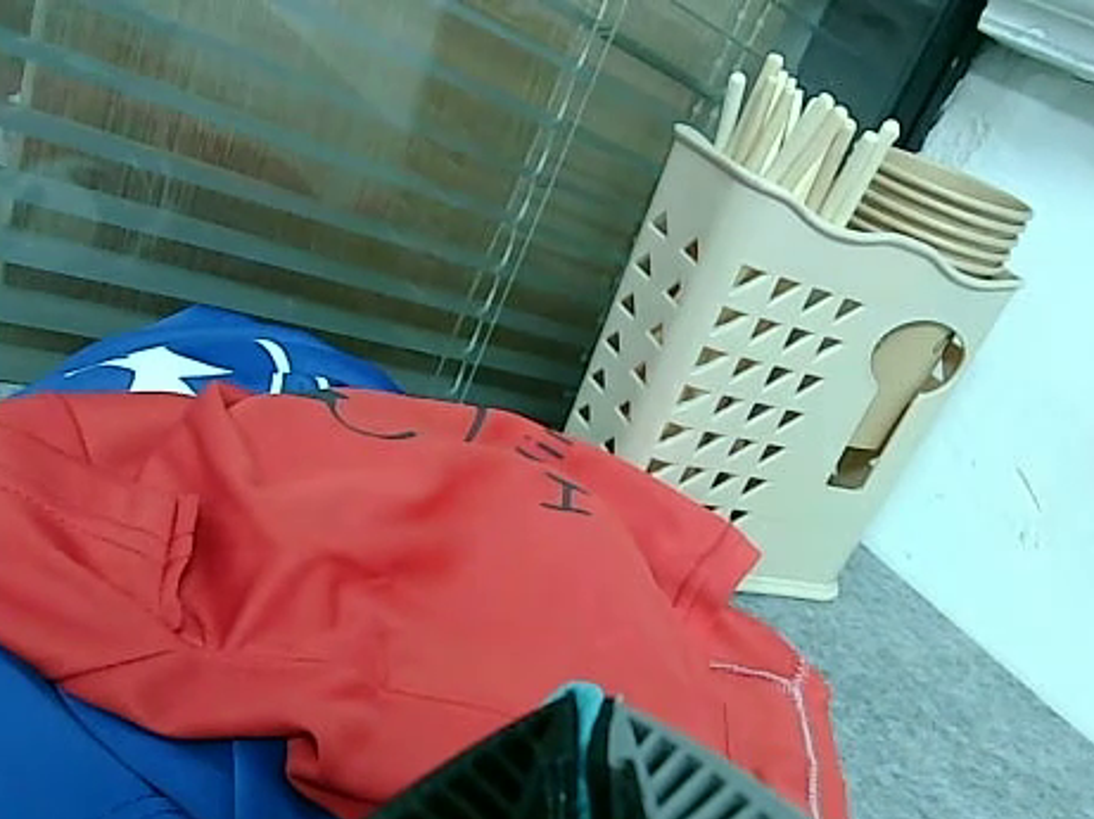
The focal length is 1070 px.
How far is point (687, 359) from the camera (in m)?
0.40
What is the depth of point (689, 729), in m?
0.30
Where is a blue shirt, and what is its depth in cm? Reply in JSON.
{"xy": [17, 786], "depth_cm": 21.1}
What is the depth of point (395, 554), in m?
0.28
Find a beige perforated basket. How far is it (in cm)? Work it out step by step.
Location: (824, 404)
Edges: (611, 310), (912, 446)
Size in the image = √((912 - 611)² + (446 - 310)²) = 330 px
Physical size ≈ 15.0 cm
Distance from the camera = focal length × physical size / size in the image = 1070 × 15.0 / 330 = 48.6 cm
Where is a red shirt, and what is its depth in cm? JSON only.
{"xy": [423, 597], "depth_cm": 28.2}
